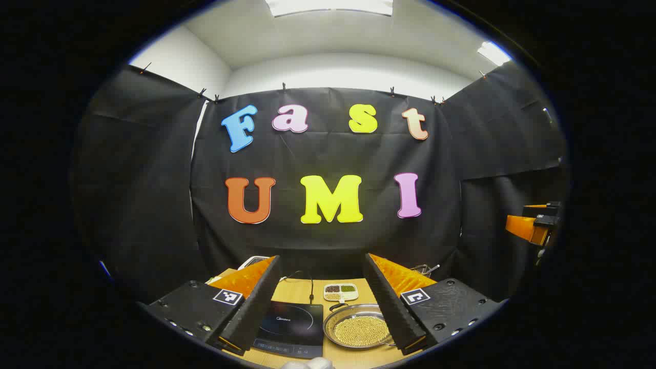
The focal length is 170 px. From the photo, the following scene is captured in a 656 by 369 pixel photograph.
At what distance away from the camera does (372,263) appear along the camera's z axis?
0.125 m

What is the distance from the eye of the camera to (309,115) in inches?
34.96

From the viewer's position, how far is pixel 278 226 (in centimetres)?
82.3

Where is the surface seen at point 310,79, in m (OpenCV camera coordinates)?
(-0.138, -1.033, 1.104)

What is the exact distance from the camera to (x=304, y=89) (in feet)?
2.978

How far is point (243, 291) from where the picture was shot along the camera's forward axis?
0.073 metres

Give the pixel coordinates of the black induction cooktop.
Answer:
(292, 328)

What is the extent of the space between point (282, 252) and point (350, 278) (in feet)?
1.405

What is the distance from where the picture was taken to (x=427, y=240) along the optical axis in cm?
80.2

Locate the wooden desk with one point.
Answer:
(348,359)

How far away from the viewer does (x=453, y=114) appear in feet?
2.659

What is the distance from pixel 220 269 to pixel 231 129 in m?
1.003

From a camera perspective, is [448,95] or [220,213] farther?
[448,95]

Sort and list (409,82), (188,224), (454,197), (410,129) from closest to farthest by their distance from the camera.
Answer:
(188,224) → (454,197) → (410,129) → (409,82)

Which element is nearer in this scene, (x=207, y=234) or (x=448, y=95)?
(x=207, y=234)

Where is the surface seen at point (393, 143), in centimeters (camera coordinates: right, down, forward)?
(40.0, -29.9, 89.4)

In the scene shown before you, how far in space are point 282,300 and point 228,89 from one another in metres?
1.855

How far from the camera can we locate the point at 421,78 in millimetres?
1032

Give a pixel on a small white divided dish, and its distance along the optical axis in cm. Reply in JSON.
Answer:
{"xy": [341, 292], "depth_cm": 58.1}

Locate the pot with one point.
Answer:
[359, 328]

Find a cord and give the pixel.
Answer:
(311, 298)

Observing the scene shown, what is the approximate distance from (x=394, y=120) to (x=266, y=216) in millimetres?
1016
